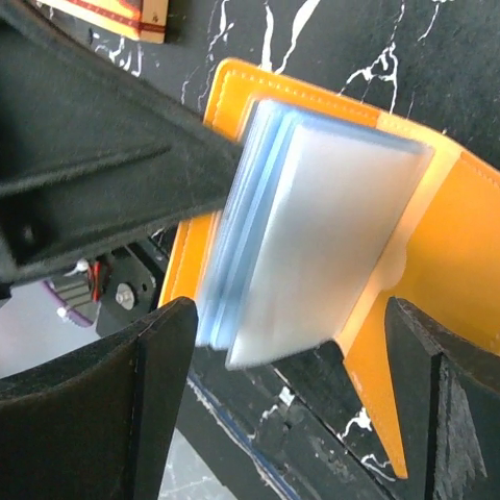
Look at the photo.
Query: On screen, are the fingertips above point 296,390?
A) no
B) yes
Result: B
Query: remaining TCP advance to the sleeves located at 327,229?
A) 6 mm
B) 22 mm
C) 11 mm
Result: B
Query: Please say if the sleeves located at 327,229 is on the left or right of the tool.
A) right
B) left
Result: A
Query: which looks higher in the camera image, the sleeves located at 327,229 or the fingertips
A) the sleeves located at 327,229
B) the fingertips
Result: A
